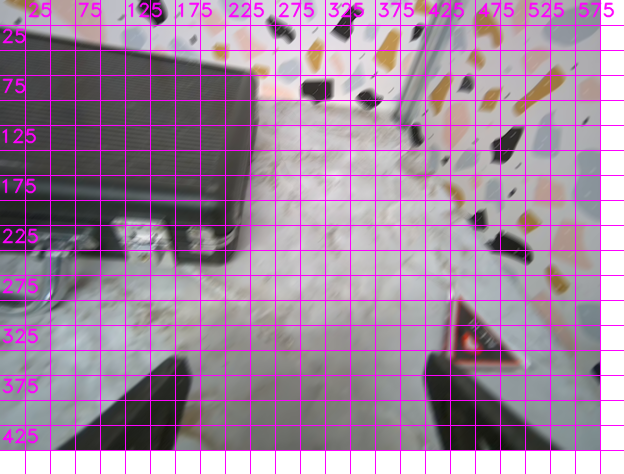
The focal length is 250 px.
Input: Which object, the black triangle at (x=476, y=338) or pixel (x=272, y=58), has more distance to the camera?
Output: Pixel (x=272, y=58)
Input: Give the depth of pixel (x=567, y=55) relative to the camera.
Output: 24.3 cm
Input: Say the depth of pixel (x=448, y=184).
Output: 38.5 cm
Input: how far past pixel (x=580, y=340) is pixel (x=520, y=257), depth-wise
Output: 5.2 cm
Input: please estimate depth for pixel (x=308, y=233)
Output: 22.7 cm
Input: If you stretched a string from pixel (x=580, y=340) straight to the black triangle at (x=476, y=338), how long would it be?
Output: 14.7 cm
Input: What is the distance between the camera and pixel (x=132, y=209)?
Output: 14.3 cm
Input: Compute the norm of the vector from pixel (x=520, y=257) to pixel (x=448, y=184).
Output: 14.0 cm
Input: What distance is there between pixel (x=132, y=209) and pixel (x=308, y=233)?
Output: 13.1 cm
